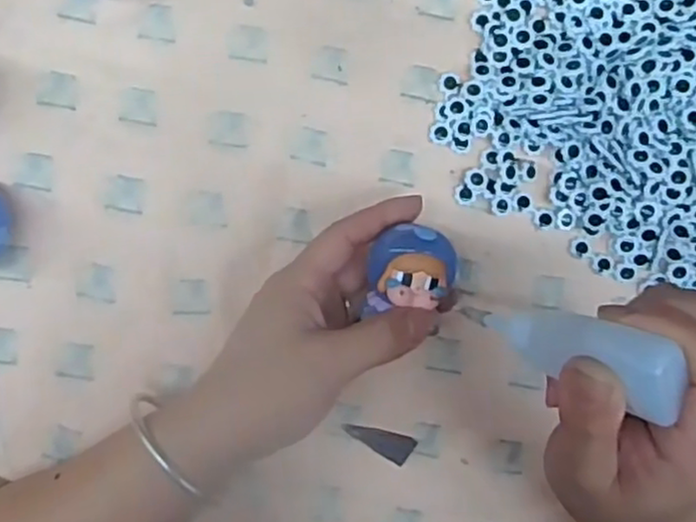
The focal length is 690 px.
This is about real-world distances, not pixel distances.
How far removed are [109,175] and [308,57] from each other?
11.6 centimetres

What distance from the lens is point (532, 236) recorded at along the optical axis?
36.9 cm

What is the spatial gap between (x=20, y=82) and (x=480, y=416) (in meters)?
0.288

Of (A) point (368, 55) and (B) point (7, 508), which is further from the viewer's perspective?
(A) point (368, 55)

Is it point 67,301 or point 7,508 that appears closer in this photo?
point 7,508

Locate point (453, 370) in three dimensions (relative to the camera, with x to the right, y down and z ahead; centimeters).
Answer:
(5.4, 5.7, 36.5)

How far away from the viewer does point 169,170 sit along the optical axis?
34.2 centimetres

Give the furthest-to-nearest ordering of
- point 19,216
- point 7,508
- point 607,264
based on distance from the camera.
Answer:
1. point 607,264
2. point 19,216
3. point 7,508

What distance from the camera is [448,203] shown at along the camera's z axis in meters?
0.360

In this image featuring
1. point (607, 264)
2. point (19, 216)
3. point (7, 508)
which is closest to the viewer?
point (7, 508)

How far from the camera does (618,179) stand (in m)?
0.357

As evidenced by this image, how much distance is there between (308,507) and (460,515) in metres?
0.081

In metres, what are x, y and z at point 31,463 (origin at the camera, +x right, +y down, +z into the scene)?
(-0.156, 0.100, 0.336)

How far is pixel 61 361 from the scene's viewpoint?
33.6 cm

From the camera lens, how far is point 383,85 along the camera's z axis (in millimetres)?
358

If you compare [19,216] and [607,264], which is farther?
[607,264]

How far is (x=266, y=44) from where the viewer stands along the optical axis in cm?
34.6

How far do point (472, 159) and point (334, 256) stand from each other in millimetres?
102

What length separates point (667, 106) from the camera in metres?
0.359

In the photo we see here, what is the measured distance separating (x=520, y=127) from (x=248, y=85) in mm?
140

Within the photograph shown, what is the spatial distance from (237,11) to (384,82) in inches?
3.25

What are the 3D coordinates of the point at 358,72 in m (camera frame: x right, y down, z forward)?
(0.005, -0.097, 0.356)

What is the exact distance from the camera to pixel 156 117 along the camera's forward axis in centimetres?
34.2
